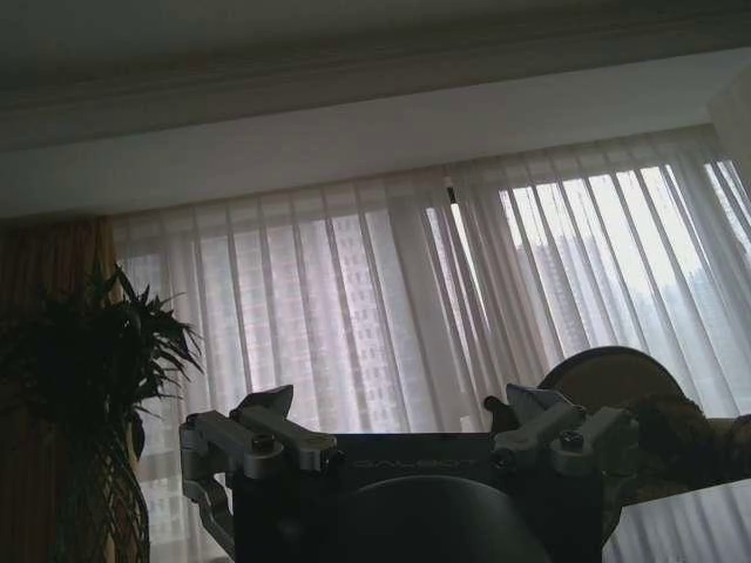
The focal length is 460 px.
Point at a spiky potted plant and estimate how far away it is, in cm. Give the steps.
Location: (102, 346)
Endpoints: (79, 290), (148, 540)
Span in pixels = sqrt((148 - 79)**2 + (540 - 290)**2) = 259 px
Actual span ~ 94.7 cm
Depth = focal length * actual span / span in pixels = 460 * 94.7 / 259 = 168.2 cm
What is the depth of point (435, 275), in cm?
263.1
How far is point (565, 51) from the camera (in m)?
2.002
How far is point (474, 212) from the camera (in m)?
2.772
